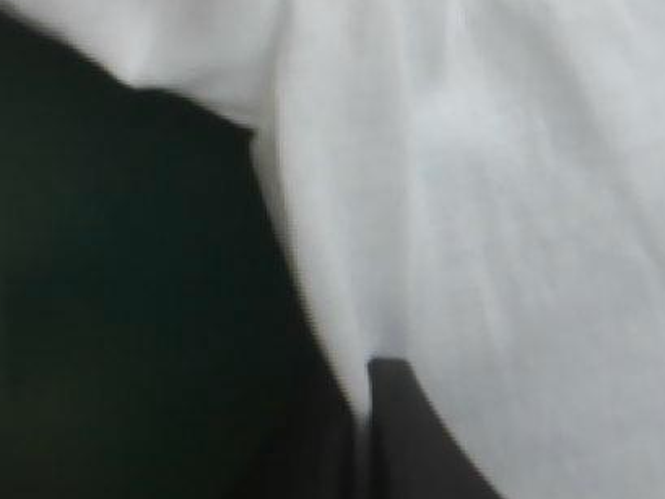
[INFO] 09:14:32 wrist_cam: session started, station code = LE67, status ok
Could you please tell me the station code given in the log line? The station code is LE67.
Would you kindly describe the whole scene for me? A softly creased piece of white fabric fills the right side of the view and extends along the top. The left side is a very dark, greenish area with little visible detail. A dark grey, tapered shape, probably part of the gripper, rises from the bottom edge in front of the fabric.
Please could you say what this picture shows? It shows a blurry close-up of white, creased cloth against a very dark background, with a dark tapered shape at the bottom edge.
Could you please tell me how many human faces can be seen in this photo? There are zero human faces in view.
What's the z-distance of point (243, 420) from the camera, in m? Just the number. 0.119
